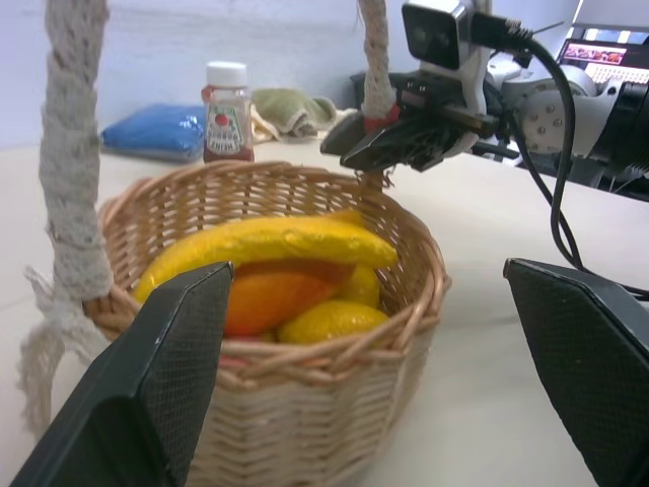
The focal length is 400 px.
the orange-red mango seen at (269,294) z distance from camera ... 0.232 m
the surface at (261,293) z distance from camera ... 0.231 m
the surface at (442,275) z distance from camera ... 0.211 m
the surface at (328,301) z distance from camera ... 0.250 m
the surface at (573,374) z distance from camera ... 0.074 m
the surface at (219,424) z distance from camera ... 0.160 m
depth at the surface at (73,120) ... 0.128 m
true distance the surface at (301,79) to the orange-red mango seen at (269,294) ... 0.771 m
